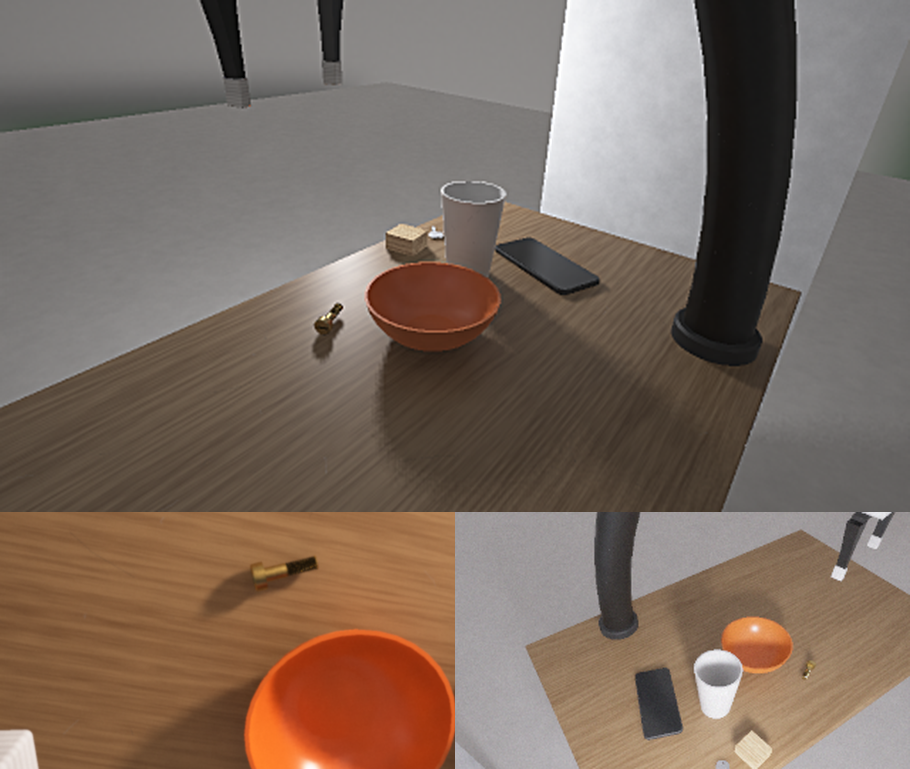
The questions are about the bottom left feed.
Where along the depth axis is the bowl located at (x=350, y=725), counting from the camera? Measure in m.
0.386 meters

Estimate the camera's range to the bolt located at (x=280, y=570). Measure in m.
0.340 meters

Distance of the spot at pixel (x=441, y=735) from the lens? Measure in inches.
13.7 inches

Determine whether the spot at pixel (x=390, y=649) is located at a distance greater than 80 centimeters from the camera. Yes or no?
no

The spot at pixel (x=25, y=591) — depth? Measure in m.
0.353 meters

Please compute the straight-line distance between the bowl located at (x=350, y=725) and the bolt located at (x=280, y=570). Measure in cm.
13.4 centimeters

